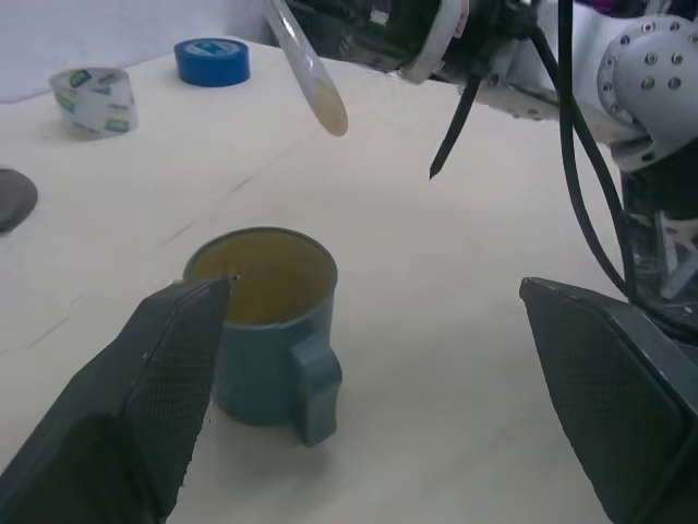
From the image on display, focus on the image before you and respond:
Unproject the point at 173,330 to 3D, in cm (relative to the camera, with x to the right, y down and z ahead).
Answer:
(-2.8, 1.1, 7.0)

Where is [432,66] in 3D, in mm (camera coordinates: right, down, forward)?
(41, -97, 209)

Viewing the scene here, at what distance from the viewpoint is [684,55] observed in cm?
20.6

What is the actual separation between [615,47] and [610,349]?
8.45 inches

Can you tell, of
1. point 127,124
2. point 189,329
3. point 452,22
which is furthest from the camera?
point 127,124

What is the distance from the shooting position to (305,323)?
8.43 inches

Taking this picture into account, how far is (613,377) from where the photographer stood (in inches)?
2.68

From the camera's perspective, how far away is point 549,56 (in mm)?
209

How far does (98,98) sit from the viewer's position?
49.5cm

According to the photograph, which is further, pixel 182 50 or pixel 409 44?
pixel 182 50

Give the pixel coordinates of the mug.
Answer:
[262,318]

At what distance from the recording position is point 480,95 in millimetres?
240

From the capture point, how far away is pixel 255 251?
25.0 cm

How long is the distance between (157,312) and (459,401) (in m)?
0.245

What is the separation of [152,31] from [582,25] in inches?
28.76

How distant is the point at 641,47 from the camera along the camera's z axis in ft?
0.694

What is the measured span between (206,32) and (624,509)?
0.930m

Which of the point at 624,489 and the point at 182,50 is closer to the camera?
the point at 624,489
